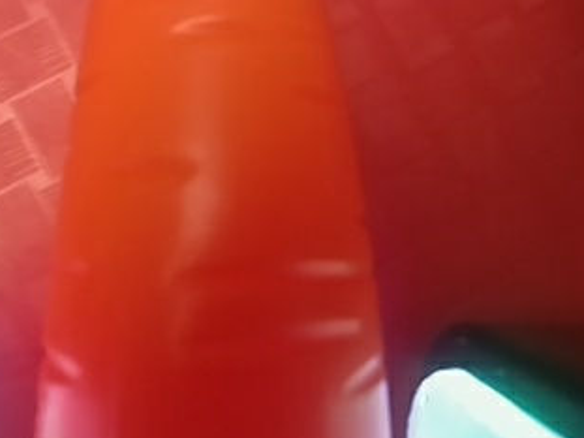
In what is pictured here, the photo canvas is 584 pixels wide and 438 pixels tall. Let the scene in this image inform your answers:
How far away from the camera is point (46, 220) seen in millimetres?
71

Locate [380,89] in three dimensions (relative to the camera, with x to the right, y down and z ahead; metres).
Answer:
(0.011, -0.016, 0.081)

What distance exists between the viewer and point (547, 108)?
3.43 inches

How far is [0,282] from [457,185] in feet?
0.19

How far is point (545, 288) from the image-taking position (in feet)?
0.29

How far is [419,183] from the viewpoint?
0.272ft

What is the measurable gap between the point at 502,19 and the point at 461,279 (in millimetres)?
34

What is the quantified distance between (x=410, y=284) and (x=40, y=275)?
0.151 ft

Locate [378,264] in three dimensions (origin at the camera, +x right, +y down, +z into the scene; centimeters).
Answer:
(1.1, 0.6, 8.2)

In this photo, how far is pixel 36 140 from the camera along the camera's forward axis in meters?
0.07

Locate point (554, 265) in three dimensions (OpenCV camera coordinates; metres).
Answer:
(0.034, 0.006, 0.088)

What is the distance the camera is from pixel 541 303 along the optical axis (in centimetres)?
8.8

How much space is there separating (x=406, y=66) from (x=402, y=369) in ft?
0.12

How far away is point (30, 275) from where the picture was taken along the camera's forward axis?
0.233 feet

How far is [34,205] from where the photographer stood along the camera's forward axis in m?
0.07

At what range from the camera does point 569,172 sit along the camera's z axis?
0.09 meters

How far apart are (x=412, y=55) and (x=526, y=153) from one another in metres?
0.02

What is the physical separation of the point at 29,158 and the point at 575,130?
0.07 m
